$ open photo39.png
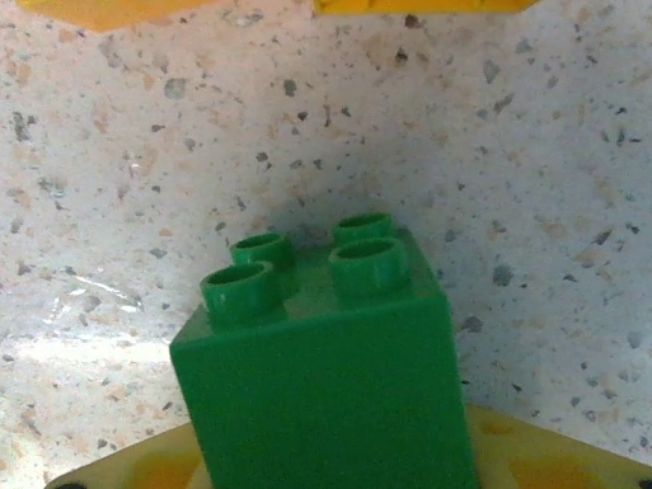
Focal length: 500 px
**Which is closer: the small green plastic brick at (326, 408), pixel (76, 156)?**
the small green plastic brick at (326, 408)

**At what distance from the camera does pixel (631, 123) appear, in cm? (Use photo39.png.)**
~7.7cm

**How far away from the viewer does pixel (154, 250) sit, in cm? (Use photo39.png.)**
~8.5cm

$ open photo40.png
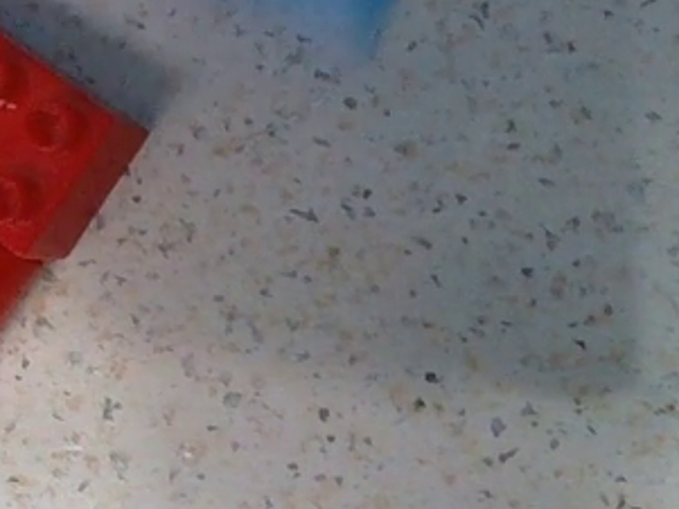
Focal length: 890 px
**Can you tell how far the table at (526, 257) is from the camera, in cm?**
~16.3cm

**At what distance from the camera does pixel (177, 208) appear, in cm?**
~17.2cm

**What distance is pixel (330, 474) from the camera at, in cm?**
~16.7cm

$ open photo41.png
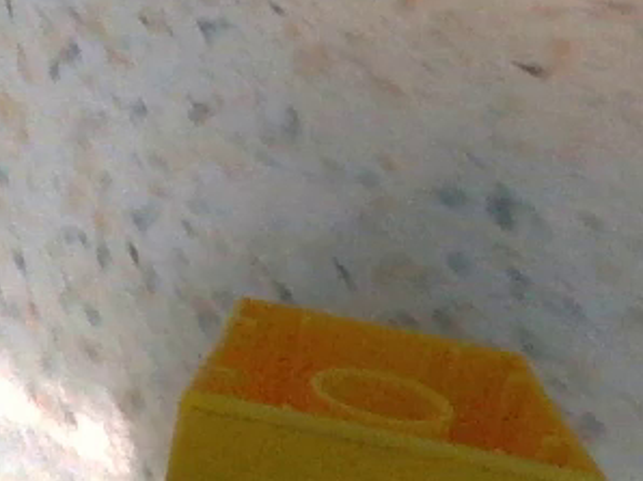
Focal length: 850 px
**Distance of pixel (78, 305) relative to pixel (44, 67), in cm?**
~2.9cm

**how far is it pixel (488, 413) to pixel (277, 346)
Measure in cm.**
~2.3cm

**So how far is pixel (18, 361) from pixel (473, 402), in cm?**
~5.7cm

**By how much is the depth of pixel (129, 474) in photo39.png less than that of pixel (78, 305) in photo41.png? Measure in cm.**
3.7cm

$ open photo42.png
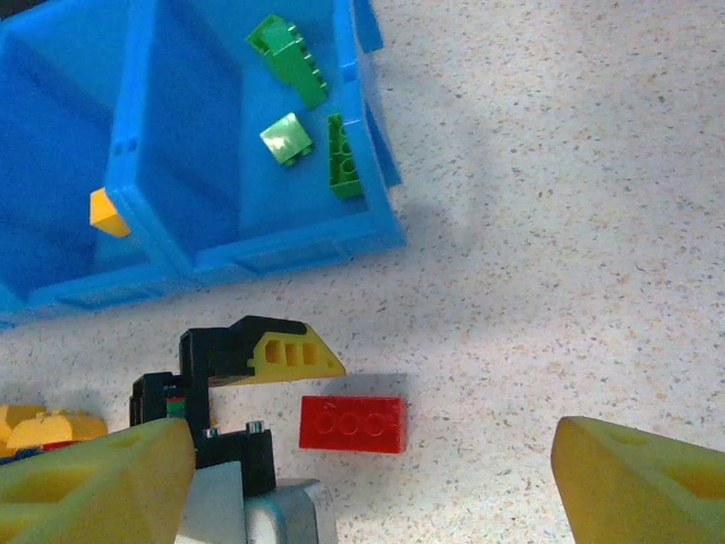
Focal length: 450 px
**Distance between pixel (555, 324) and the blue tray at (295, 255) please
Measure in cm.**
~17.0cm

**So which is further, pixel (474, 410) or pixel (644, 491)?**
pixel (474, 410)

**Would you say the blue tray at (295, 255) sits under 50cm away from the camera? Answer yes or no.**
yes

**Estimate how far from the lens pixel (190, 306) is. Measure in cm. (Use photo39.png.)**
~8.8cm

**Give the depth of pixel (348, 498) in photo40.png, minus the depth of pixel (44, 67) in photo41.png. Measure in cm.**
6.6cm

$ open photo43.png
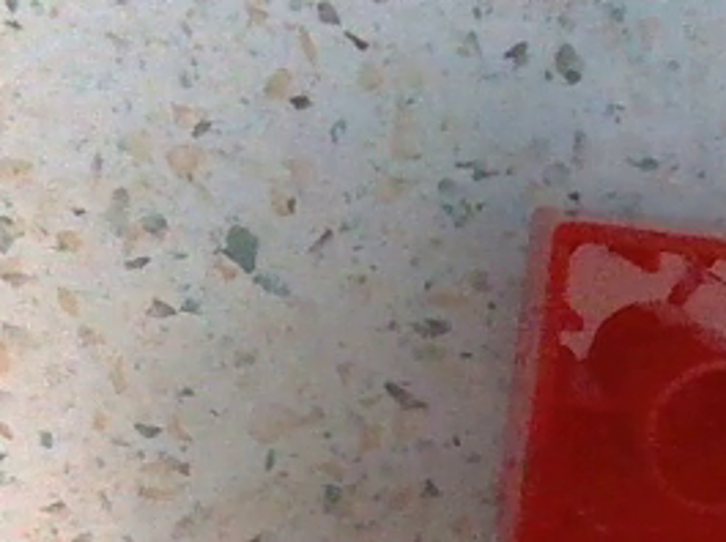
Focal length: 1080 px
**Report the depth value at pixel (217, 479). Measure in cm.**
~10.8cm

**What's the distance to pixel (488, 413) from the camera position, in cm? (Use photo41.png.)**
~8.7cm

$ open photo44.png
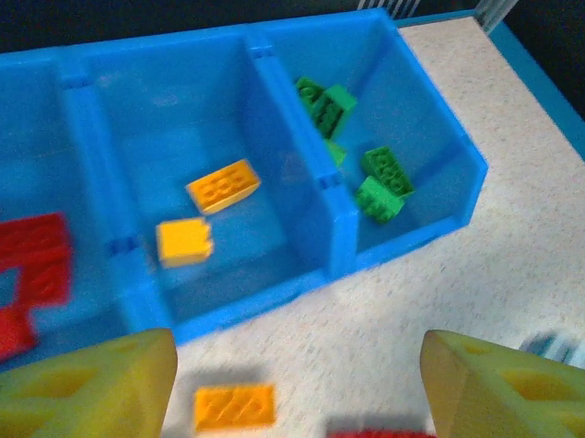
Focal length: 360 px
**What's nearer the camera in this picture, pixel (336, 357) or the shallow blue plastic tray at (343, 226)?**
the shallow blue plastic tray at (343, 226)

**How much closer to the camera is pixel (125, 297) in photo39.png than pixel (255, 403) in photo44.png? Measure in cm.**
20.2cm

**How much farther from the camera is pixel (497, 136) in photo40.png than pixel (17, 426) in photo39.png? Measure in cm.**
6.9cm

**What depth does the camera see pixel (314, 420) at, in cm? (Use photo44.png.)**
~31.2cm

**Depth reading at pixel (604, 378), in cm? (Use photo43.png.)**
~8.3cm

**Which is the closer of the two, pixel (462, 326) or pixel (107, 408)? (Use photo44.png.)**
pixel (107, 408)

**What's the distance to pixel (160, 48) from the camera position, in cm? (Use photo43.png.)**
~10.4cm

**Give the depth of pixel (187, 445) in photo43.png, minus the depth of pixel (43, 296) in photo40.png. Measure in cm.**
-6.8cm

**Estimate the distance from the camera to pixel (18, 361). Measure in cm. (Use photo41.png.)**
~10.6cm

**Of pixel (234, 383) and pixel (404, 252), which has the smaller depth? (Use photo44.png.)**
pixel (234, 383)

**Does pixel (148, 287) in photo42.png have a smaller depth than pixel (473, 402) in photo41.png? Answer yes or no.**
no

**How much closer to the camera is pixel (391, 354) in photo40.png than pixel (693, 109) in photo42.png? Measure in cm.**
11.8cm

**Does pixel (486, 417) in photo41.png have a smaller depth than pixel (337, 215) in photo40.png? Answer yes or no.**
yes

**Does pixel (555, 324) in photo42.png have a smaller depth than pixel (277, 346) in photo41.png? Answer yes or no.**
no

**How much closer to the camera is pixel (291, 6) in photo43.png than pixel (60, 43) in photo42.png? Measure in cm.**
27.6cm

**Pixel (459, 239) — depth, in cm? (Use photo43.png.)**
~10.4cm

